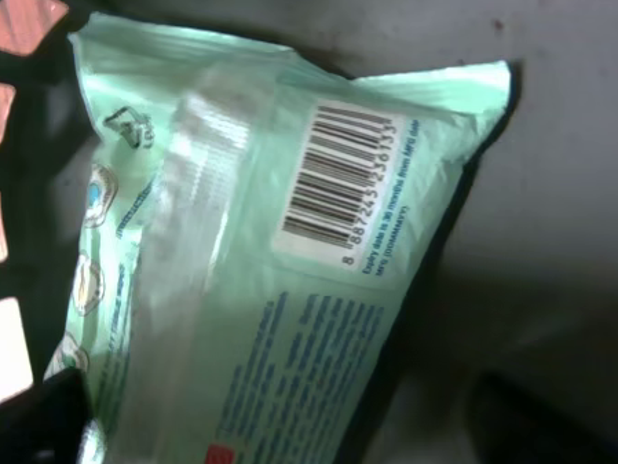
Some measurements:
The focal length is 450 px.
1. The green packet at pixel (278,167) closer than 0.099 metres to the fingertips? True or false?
True.
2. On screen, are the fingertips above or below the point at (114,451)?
Above.
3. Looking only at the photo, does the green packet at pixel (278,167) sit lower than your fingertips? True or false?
False.
